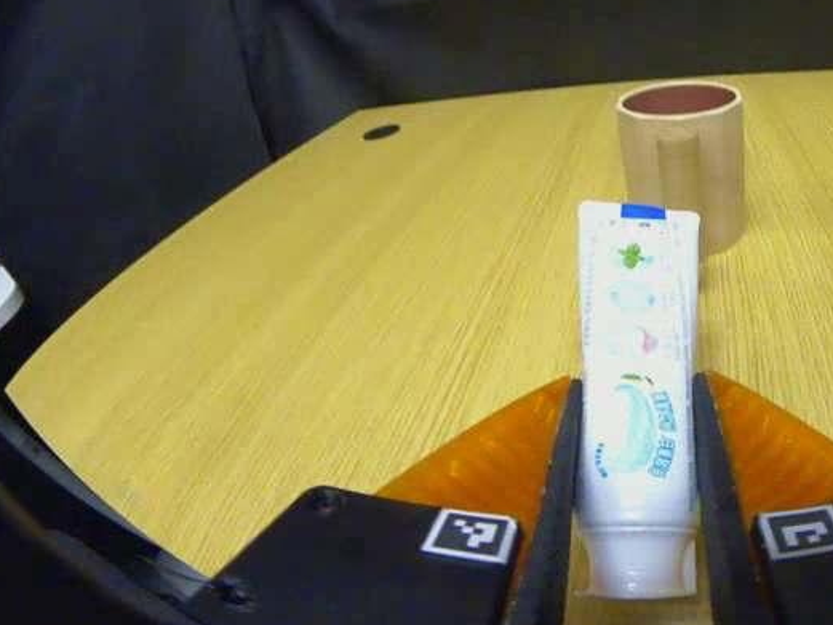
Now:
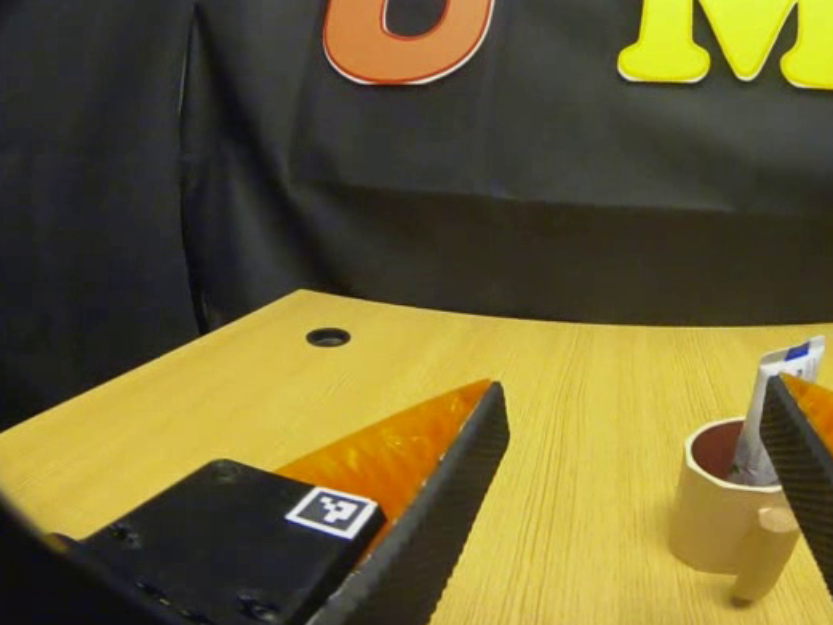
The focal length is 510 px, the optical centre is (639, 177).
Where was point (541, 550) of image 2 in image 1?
[532, 210]
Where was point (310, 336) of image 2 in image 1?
[366, 135]
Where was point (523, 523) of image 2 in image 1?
[523, 196]
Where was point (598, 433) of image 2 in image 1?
[597, 140]
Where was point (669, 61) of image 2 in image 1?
out of view
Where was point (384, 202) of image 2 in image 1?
[419, 13]
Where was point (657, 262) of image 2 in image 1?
[657, 21]
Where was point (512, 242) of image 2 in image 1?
[531, 22]
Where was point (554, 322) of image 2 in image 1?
[576, 84]
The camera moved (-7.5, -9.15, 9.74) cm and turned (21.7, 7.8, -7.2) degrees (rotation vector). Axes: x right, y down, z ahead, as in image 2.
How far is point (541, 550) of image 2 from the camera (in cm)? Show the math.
Match in image 1: (532, 210)
Lens distortion: too large to triangulate
Depth ~ 20.1 cm
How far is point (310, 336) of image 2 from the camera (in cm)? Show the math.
Match in image 1: (366, 135)
Lens distortion: too large to triangulate
Depth ~ 43.0 cm
